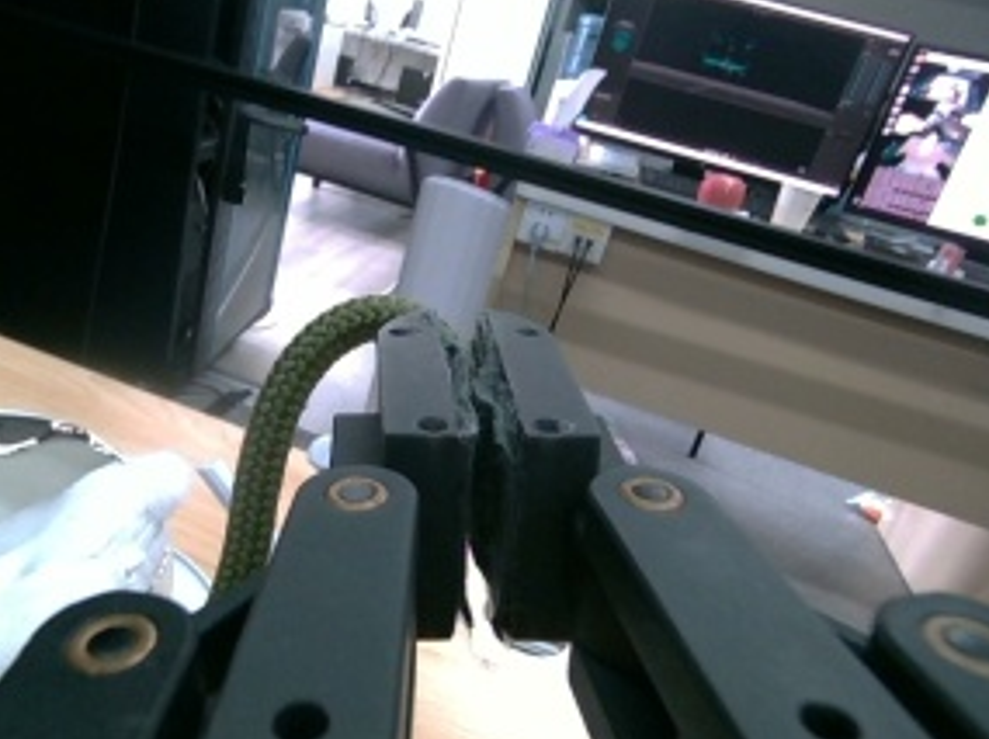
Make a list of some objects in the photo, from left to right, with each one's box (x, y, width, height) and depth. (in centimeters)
- gray sofa: [298, 80, 240, 128], 367.1 cm
- white power outlet: [517, 201, 94, 63], 149.1 cm

